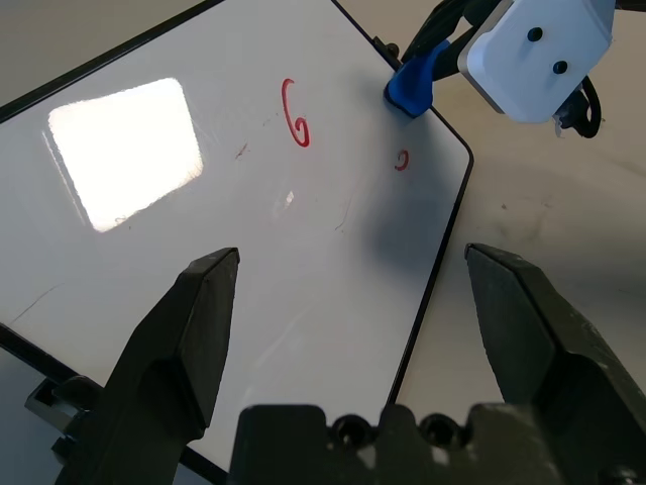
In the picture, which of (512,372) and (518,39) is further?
(518,39)

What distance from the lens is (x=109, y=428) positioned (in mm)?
63

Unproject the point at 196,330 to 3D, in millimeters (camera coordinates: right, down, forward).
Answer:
(-28, 19, 87)

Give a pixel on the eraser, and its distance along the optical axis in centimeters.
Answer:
(413,86), 27.9 centimeters

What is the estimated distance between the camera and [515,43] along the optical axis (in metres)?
0.171

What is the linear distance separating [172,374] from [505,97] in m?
0.179

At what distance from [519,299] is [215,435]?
127 millimetres

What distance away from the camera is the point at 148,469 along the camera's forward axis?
72 mm

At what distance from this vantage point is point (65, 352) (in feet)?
0.453

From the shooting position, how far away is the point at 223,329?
0.348ft

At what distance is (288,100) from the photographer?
23.5cm

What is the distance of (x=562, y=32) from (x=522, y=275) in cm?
13.6

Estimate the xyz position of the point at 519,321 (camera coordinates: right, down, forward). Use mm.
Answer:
(45, 18, 91)

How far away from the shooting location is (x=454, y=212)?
11.33 inches

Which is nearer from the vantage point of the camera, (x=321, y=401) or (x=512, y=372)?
(x=512, y=372)

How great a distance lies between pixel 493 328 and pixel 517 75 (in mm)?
129

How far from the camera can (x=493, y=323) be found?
10.4 centimetres

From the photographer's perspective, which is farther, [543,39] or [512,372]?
[543,39]
